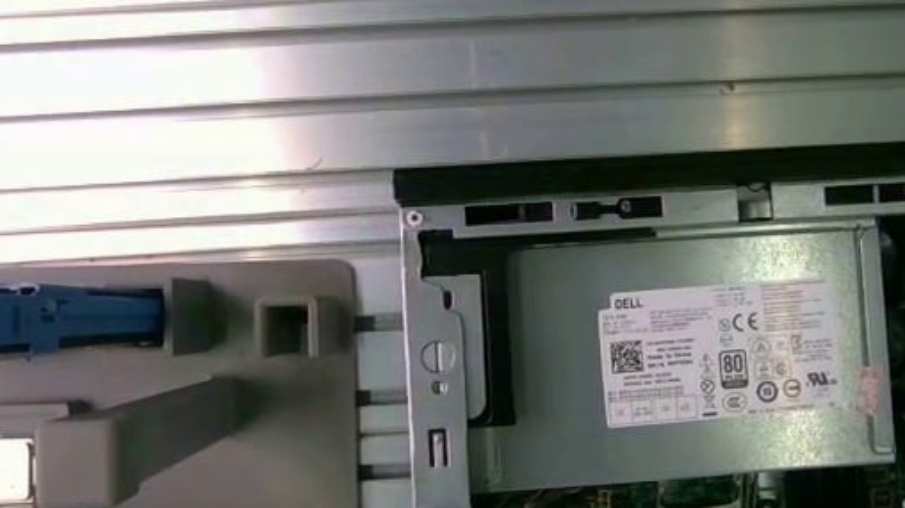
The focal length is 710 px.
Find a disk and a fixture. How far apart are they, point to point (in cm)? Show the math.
Disk: pixel (68, 323), depth ≈ 26.0 cm
Fixture: pixel (139, 430), depth ≈ 25.3 cm
Difference across the image ≈ 4.9 cm
Depth difference = 26.0 - 25.3 = 0.7 cm
Distance = √(difference across the image² + depth difference²) = √(4.9² + 0.7²) = 4.9 cm
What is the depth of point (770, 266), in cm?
22.4
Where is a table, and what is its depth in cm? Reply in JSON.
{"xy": [460, 18], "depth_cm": 38.5}
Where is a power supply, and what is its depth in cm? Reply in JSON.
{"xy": [690, 376], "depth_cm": 22.3}
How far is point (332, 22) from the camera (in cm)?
38.3
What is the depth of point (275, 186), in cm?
38.0
